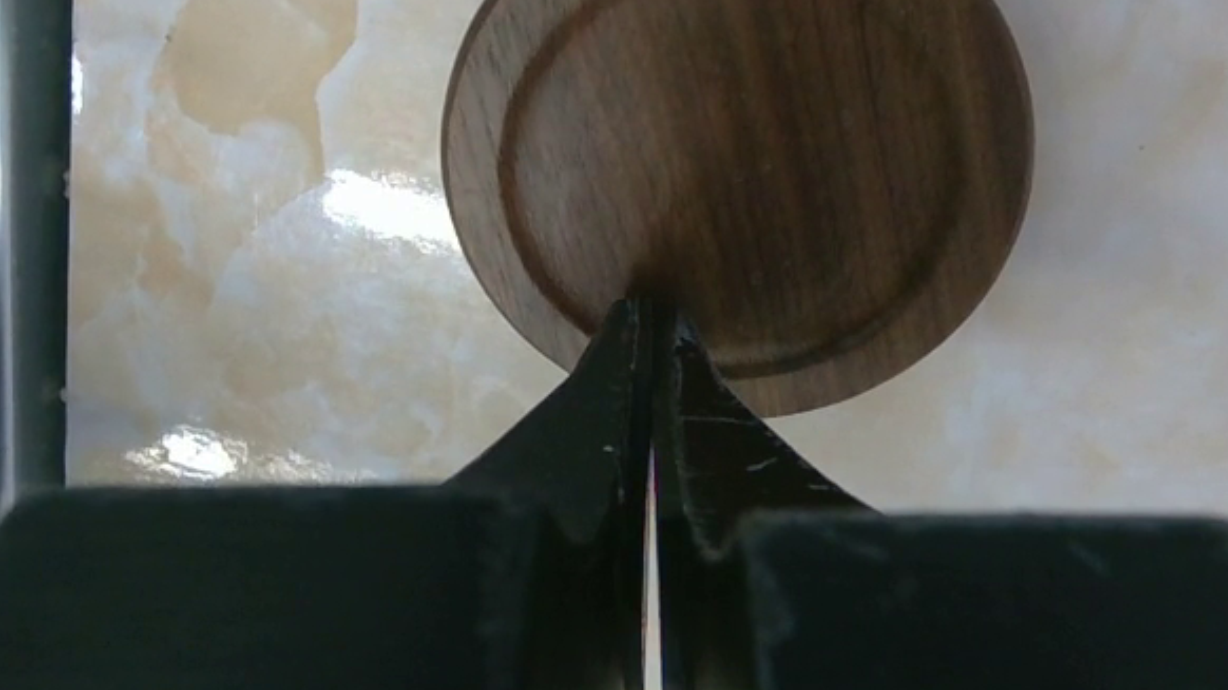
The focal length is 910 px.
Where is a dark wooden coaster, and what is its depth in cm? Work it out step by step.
Pixel: (735, 131)
Endpoints: (457, 66), (1025, 202)
Size in pixels = √((1025 − 457)² + (202 − 66)²) = 584 px
Actual size ≈ 8.7 cm
Depth = focal length × actual size ÷ size in pixels = 910 × 8.7 ÷ 584 = 13.6 cm
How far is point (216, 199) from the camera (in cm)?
15.4
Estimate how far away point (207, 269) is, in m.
0.16
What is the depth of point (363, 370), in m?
0.17
